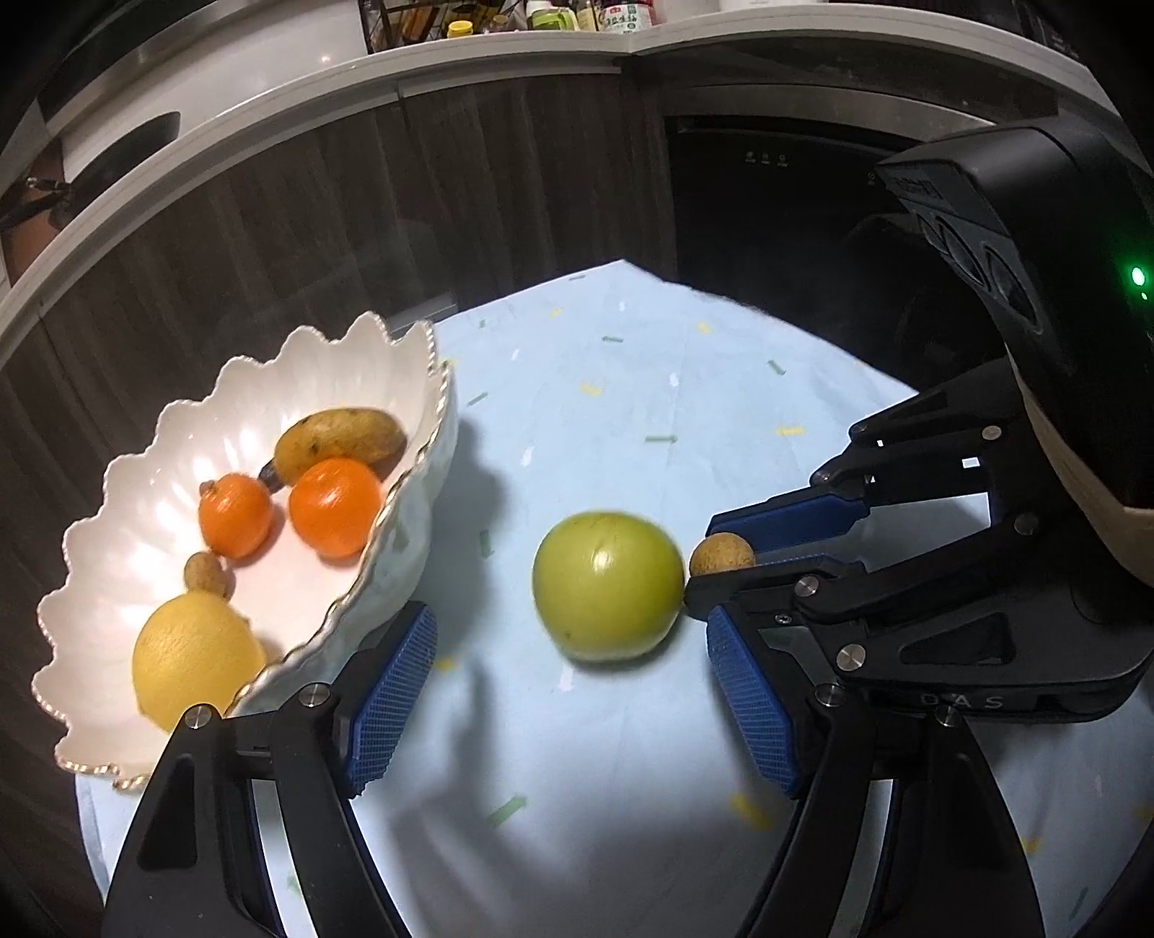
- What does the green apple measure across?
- 4.5 cm.
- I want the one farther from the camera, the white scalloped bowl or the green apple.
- The white scalloped bowl.
